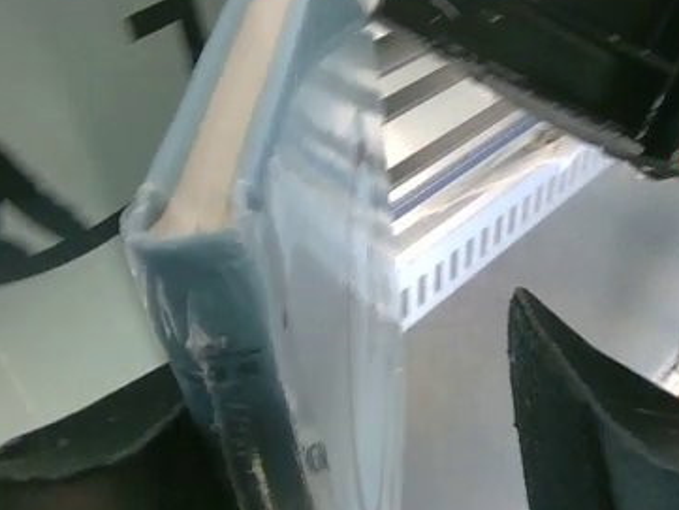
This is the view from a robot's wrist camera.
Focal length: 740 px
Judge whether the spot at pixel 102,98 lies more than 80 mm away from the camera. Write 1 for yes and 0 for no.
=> 1
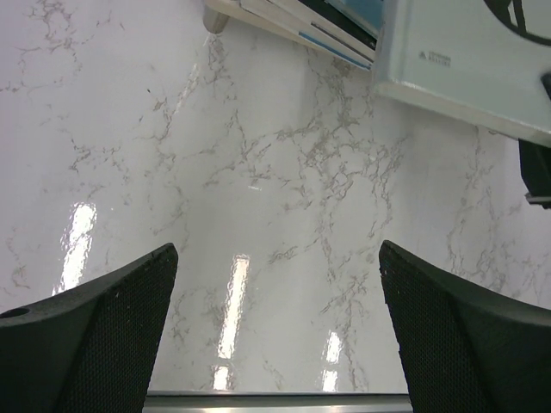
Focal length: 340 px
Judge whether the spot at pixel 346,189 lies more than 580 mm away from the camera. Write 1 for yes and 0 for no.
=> 0
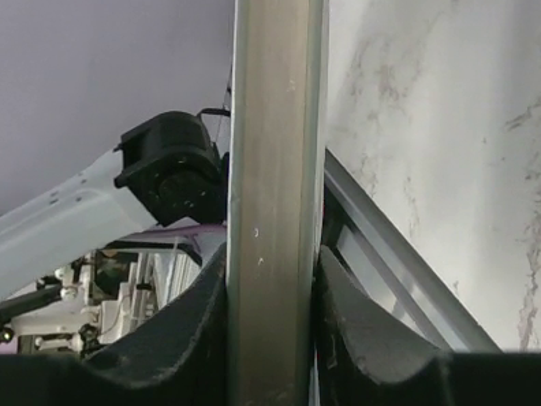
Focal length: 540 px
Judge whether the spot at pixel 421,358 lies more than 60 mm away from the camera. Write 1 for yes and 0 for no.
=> 1
